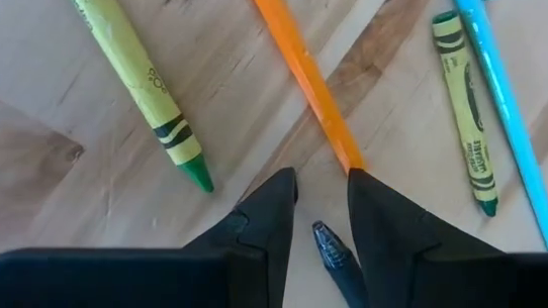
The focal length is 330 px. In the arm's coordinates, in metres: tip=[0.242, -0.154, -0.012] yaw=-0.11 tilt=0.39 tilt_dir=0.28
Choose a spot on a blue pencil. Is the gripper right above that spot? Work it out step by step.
Blue pencil: at (502, 96)
Going straight down, the gripper lands at: (322, 186)
Error right in the picture ≈ 0.064 m
Error up in the picture ≈ 0.028 m
Picture right, in the arm's axes = (cos(yaw), sin(yaw)) = (cos(-0.11), sin(-0.11)) = (0.994, -0.110)
Picture up, in the arm's axes = (-sin(yaw), cos(yaw)) = (0.110, 0.994)
Move = error right · picture right + error up · picture up = 0.064 · (0.994, -0.110) + 0.028 · (0.110, 0.994) = (0.067, 0.021) m
Goal = tip + move = (0.242, -0.154) + (0.067, 0.021) = (0.309, -0.133) m
Length of the move = √(0.067² + 0.021²) = 0.070 m
Lined up (within 0.02 m)? 0.070 ≥ 0.02, so no
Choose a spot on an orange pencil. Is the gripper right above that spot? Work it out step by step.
Orange pencil: at (296, 60)
Going straight down, the gripper lands at: (322, 186)
Error right in the picture ≈ -0.013 m
Error up in the picture ≈ 0.041 m
Picture right, in the arm's axes = (cos(yaw), sin(yaw)) = (cos(-0.11), sin(-0.11)) = (0.994, -0.110)
Picture up, in the arm's axes = (-sin(yaw), cos(yaw)) = (0.110, 0.994)
Move = error right · picture right + error up · picture up = -0.013 · (0.994, -0.110) + 0.041 · (0.110, 0.994) = (-0.008, 0.042) m
Goal = tip + move = (0.242, -0.154) + (-0.008, 0.042) = (0.234, -0.112) m
Length of the move = √((-0.008)² + 0.042²) = 0.043 m
Lined up (within 0.02 m)? 0.043 ≥ 0.02, so no
